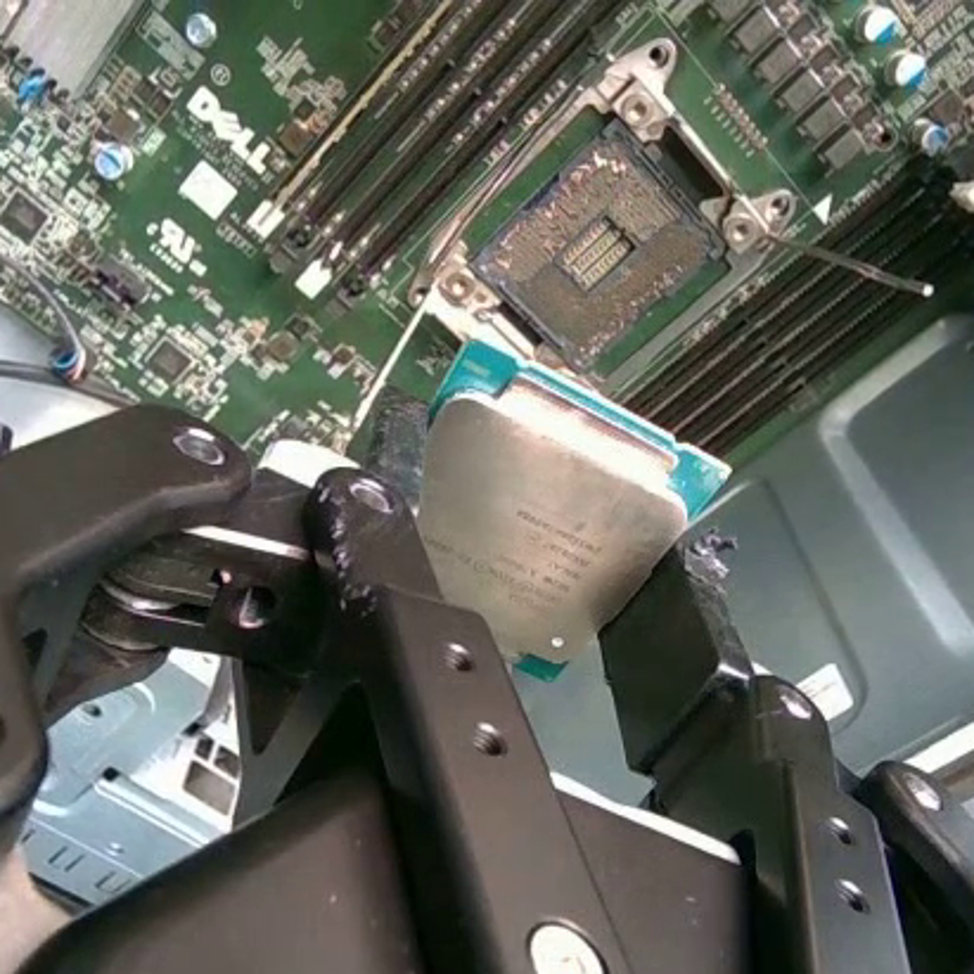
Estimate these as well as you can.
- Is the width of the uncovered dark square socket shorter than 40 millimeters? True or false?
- false
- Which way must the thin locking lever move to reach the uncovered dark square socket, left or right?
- left
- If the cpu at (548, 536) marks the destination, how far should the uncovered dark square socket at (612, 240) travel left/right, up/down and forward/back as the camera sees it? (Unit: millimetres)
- left 31 millimeters / down 92 millimeters / back 137 millimeters
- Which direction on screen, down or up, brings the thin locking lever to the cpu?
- down
